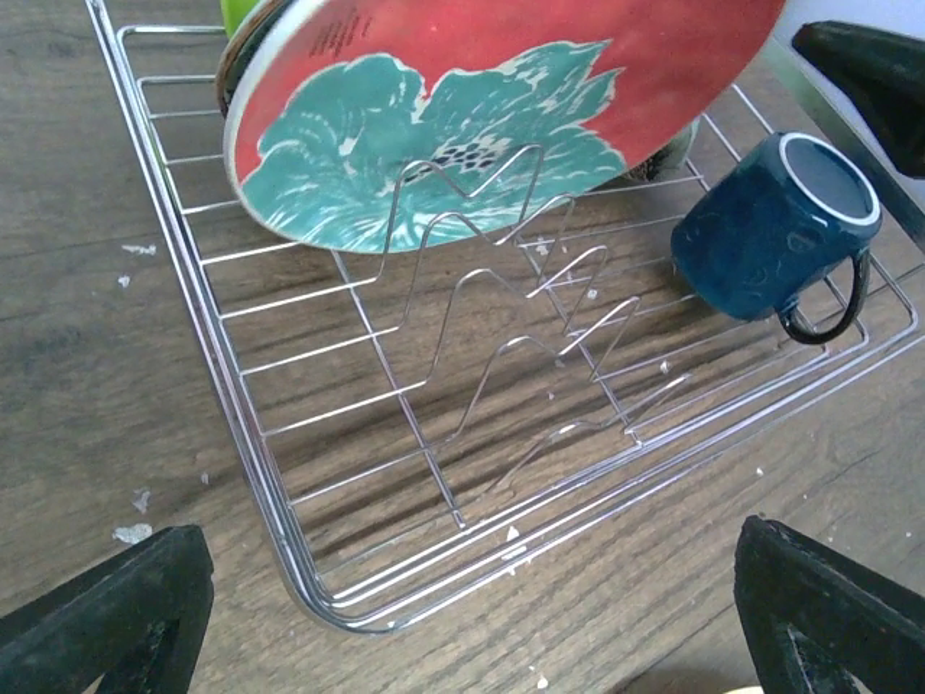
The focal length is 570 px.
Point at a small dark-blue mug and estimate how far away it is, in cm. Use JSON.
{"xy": [759, 224], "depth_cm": 32.5}
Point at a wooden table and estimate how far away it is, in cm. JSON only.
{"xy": [58, 289], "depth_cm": 25.7}
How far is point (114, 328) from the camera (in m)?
0.26
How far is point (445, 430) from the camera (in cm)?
29.1
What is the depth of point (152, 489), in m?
0.23
